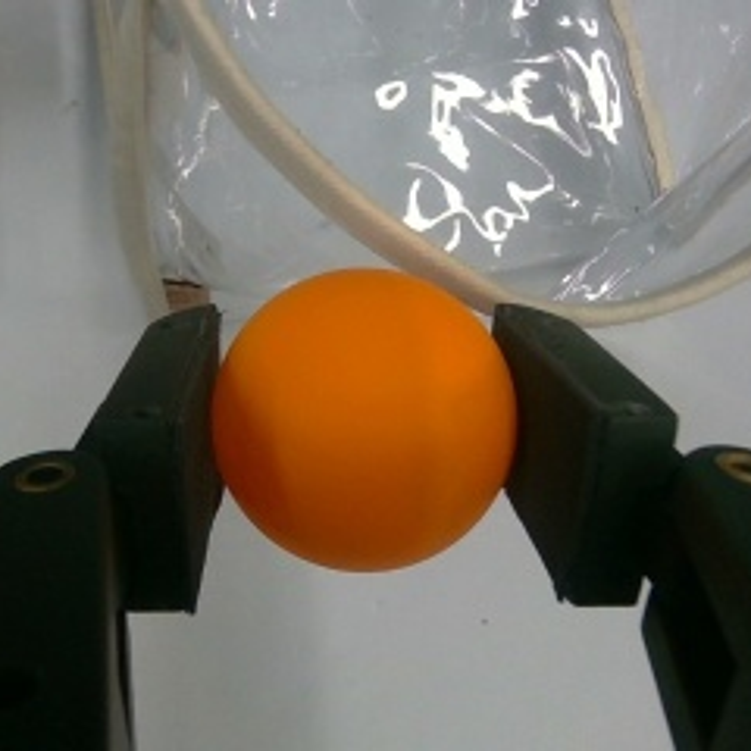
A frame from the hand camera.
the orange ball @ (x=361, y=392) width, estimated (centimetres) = 4.2
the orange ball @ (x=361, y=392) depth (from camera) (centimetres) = 8.8
